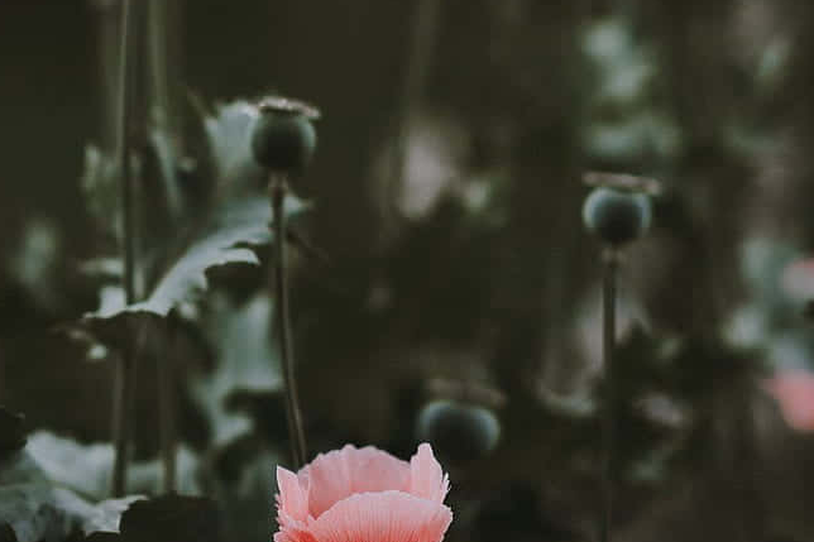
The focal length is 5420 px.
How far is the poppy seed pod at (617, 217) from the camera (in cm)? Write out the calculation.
Edges: (581, 217), (652, 217)
True span ≈ 2.6 cm
Apparent span = 652 - 581 = 71 px
Depth = focal length * true span / apparent span = 5420 * 2.6 / 71 = 198.5 cm
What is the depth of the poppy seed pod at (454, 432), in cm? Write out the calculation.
Edges: (416, 432), (501, 432)
True span ≈ 3.2 cm
Apparent span = 501 - 416 = 85 px
Depth = focal length * true span / apparent span = 5420 * 3.2 / 85 = 204.0 cm
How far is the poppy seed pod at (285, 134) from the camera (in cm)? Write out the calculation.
Edges: (285, 97), (285, 181)
True span ≈ 3.0 cm
Apparent span = 181 - 97 = 84 px
Depth = focal length * true span / apparent span = 5420 * 3.0 / 84 = 193.6 cm
